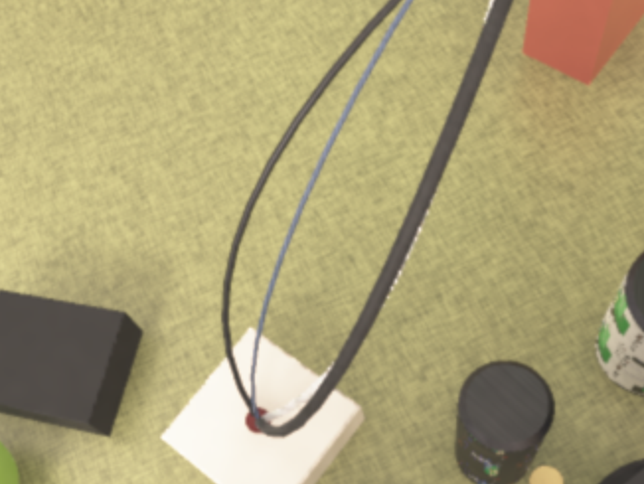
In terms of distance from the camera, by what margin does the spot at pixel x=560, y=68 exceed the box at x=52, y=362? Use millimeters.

Approx. 99 mm.

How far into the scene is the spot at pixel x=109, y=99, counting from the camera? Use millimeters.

Approx. 762 mm.

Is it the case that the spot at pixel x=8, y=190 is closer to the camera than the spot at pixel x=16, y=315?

Nope.

